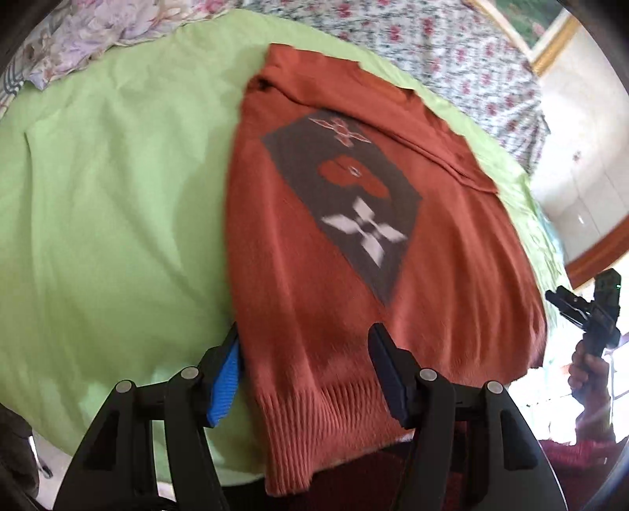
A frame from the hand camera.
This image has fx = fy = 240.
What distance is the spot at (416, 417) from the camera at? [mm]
Depth: 61 millimeters.
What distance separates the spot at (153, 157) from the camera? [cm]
Maybe 13.9 centimeters.
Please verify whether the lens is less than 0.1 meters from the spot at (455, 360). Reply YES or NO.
NO
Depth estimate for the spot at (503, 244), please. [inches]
About 11.3 inches from the camera.
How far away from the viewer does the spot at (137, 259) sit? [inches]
Roughly 4.2 inches.
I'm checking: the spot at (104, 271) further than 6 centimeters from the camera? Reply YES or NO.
YES
